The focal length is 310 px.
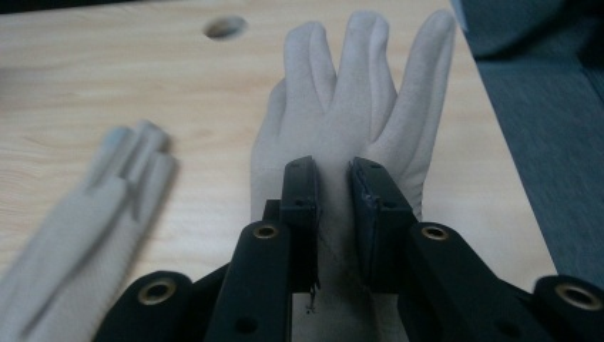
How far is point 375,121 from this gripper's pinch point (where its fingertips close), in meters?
0.030

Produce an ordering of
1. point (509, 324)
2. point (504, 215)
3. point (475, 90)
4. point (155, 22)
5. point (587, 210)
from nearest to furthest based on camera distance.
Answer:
point (509, 324), point (504, 215), point (475, 90), point (155, 22), point (587, 210)

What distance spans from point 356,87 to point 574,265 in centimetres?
89.3

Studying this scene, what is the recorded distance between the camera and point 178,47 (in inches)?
13.68

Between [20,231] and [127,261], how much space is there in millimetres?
103

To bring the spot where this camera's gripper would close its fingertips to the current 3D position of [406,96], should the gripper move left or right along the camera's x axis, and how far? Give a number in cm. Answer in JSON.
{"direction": "right", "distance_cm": 3.0}

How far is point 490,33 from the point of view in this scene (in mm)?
1230

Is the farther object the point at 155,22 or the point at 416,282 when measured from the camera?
the point at 155,22

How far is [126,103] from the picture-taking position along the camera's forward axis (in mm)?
301

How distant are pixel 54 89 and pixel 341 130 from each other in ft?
1.190

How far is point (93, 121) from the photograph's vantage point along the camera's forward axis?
0.956 ft

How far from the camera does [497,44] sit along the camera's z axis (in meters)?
1.183

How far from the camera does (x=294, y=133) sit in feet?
0.411

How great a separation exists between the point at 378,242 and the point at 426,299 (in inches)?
0.74

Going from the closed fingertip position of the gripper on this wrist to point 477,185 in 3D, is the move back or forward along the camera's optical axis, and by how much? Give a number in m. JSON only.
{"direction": "forward", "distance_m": 0.088}

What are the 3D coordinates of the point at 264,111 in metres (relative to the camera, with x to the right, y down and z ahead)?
(-0.032, -0.051, 0.268)

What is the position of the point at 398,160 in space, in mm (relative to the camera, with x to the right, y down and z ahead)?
(37, -4, 117)

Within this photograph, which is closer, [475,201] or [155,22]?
[475,201]

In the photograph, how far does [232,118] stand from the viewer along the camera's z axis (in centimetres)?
26.8

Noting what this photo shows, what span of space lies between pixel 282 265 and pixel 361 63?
103 mm

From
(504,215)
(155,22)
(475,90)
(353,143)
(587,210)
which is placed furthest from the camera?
(587,210)

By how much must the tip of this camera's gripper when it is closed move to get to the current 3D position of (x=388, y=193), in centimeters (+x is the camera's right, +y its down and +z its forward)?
(1.4, -0.1, -3.1)

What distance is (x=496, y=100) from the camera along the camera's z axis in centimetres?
102.9

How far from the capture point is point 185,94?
0.297m

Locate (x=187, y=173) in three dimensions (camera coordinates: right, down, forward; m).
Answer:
(-0.088, 0.002, 0.239)

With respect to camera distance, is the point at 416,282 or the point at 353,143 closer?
the point at 416,282

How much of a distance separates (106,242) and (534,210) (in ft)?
3.129
